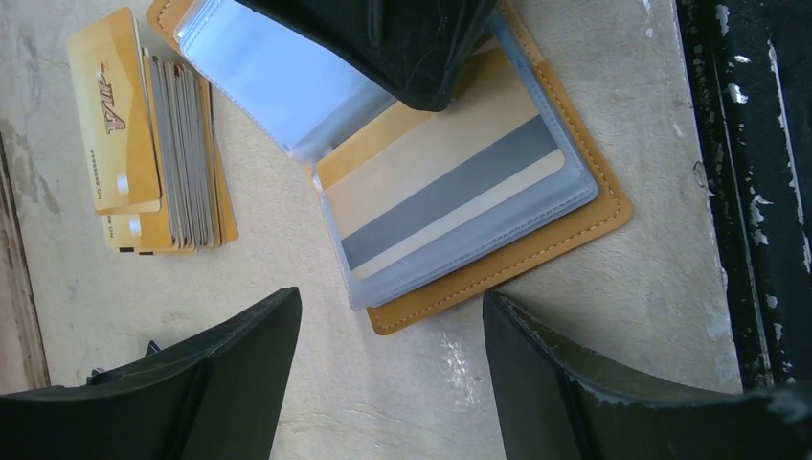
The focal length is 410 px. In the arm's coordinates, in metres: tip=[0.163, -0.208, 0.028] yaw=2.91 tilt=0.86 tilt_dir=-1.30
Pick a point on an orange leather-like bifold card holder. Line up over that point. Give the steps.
Orange leather-like bifold card holder: at (584, 225)
Where the gripper would land: (404, 294)
Offset right in the image ≈ 0.062 m
Offset up in the image ≈ 0.030 m
Image right, in the arm's axes = (cos(yaw), sin(yaw)) = (cos(2.91), sin(2.91)) = (-0.973, 0.230)
Image up, in the arm's axes = (-sin(yaw), cos(yaw)) = (-0.230, -0.973)
Move = offset right × image right + offset up × image up = 0.062 × (-0.973, 0.230) + 0.030 × (-0.230, -0.973) = (-0.067, -0.015) m
New position = tip + move = (0.163, -0.208) + (-0.067, -0.015) = (0.096, -0.223) m
Distance to move = √((-0.067)² + (-0.015)²) = 0.069 m
Lined up already (within 0.02 m)? 0.069 ≥ 0.02, so no
